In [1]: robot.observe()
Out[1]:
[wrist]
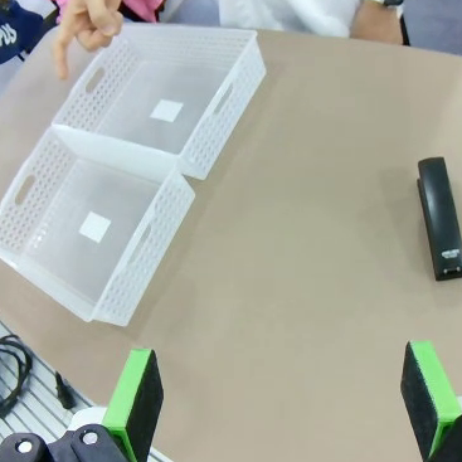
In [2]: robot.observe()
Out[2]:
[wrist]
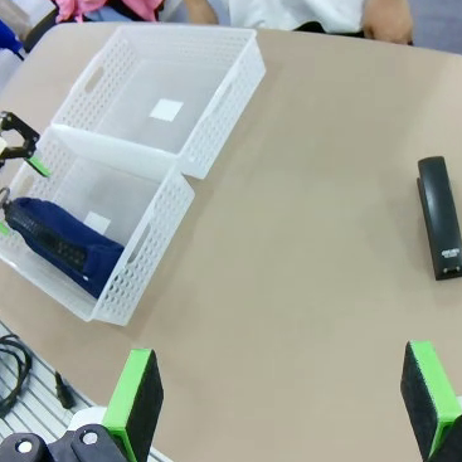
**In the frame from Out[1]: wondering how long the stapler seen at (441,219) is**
0.122 metres.

